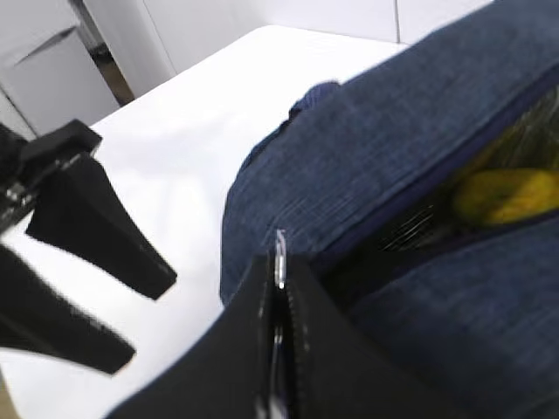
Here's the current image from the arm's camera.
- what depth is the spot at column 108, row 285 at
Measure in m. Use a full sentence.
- The spot at column 108, row 285 has a depth from the camera of 0.420 m.
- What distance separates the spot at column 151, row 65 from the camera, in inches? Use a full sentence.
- From the lens, the spot at column 151, row 65 is about 57.7 in away.
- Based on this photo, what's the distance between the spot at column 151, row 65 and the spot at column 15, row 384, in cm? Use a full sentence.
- The actual distance between the spot at column 151, row 65 and the spot at column 15, row 384 is close to 127.6 cm.
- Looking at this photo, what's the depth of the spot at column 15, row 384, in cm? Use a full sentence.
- The camera sees the spot at column 15, row 384 at a depth of 35.9 cm.
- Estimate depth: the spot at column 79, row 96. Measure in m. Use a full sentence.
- Relative to the camera, the spot at column 79, row 96 sits at a depth of 1.348 m.
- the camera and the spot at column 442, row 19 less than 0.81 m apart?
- Yep
